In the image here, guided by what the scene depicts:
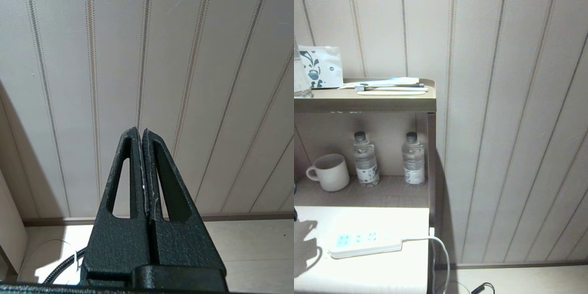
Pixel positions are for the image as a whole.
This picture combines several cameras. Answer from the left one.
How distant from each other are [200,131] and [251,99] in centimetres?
16.3

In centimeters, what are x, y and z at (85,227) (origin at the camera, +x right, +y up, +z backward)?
(-26.3, -34.3, -109.1)

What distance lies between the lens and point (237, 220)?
1.142m

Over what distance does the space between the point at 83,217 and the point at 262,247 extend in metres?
0.720

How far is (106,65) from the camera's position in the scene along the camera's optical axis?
25.50 inches

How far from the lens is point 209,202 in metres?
1.068

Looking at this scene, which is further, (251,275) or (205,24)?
(251,275)

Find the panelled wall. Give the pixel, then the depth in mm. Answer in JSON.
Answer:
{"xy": [222, 101], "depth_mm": 748}

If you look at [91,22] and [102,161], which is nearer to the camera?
[91,22]

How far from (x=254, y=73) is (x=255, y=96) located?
7.1cm

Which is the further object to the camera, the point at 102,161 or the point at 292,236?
the point at 292,236

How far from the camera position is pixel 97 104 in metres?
0.721

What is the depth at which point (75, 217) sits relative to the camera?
108.5cm

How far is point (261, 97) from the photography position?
75.0 cm

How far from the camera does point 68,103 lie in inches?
27.92

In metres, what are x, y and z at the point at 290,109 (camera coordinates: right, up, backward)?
(0.400, 0.105, -0.785)

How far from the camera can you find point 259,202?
1088 mm

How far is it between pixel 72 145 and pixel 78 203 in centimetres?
31.4
